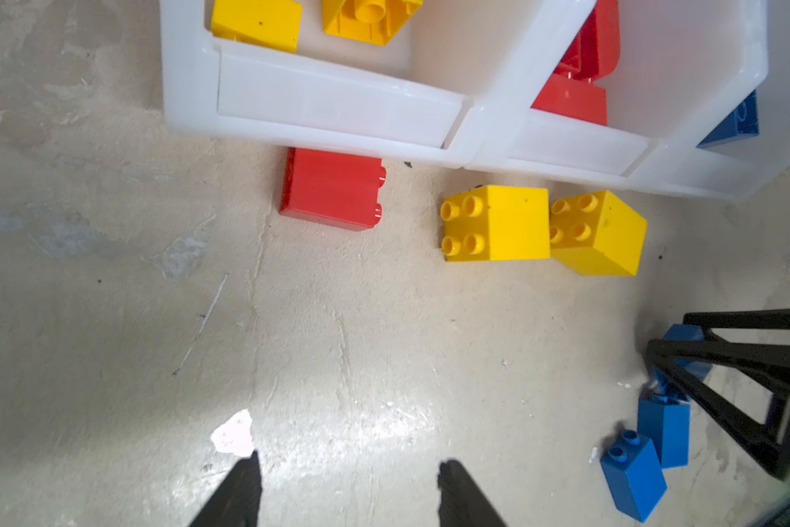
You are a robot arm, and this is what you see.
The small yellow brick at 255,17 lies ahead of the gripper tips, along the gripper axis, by 4.0 inches.
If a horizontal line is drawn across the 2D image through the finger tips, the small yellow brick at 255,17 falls above it.
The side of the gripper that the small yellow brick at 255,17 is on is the left.
